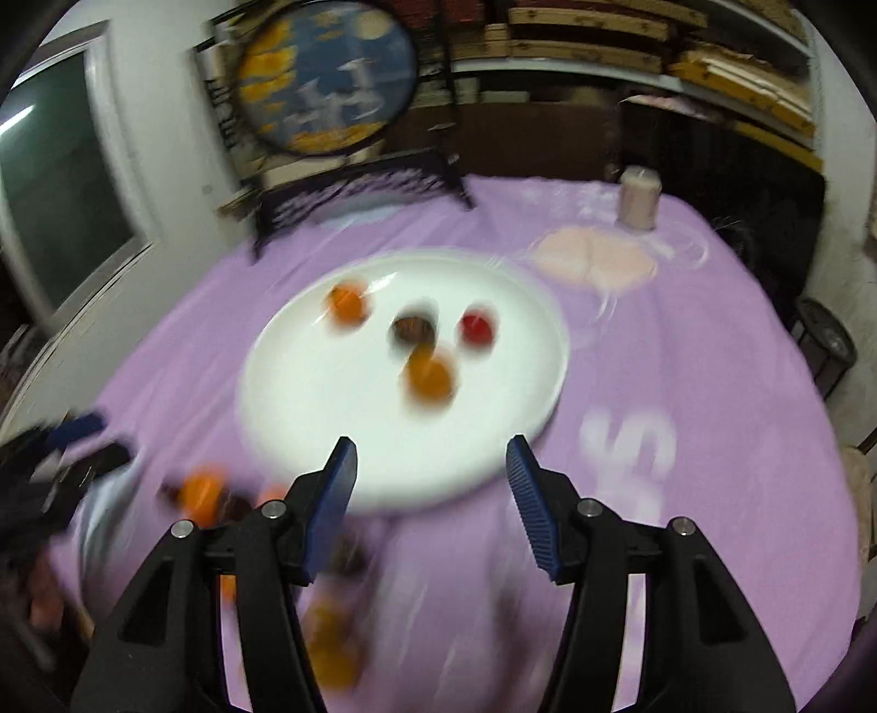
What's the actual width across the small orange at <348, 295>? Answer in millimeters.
Somewhere near 33mm.

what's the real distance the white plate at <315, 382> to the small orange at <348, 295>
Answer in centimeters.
They're about 8.3cm apart.

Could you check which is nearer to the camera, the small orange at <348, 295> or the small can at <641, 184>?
Looks like the small orange.

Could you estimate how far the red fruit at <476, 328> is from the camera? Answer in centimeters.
Close to 25.2cm.

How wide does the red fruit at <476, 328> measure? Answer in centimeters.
2.5cm or so.

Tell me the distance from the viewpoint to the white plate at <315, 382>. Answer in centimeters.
Depth: 26.8cm.

